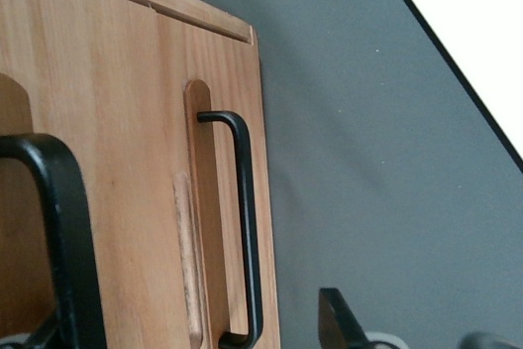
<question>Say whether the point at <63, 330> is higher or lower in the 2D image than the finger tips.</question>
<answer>Lower</answer>
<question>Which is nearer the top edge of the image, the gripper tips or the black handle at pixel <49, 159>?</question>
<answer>The black handle at pixel <49, 159></answer>
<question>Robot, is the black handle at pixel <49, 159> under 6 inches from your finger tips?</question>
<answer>Yes</answer>
